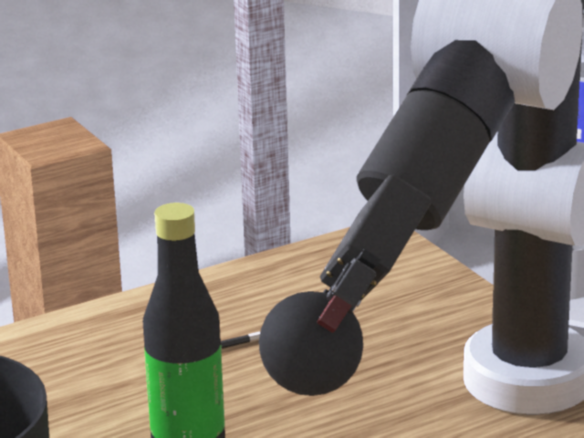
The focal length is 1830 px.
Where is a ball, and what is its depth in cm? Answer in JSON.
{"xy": [308, 346], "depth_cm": 113.3}
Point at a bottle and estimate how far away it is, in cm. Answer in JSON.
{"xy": [182, 337], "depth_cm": 139.9}
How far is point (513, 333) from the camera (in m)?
1.536
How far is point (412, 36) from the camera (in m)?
1.234
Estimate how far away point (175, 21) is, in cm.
484.0
